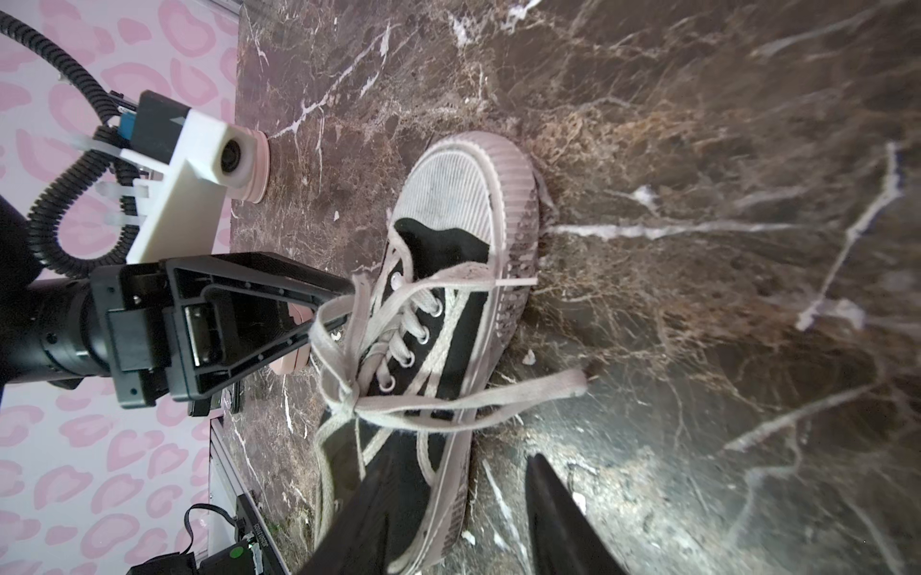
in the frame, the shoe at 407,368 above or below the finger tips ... above
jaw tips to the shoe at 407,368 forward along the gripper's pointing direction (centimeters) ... 6.8
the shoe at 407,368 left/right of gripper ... left
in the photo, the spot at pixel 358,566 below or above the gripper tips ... below
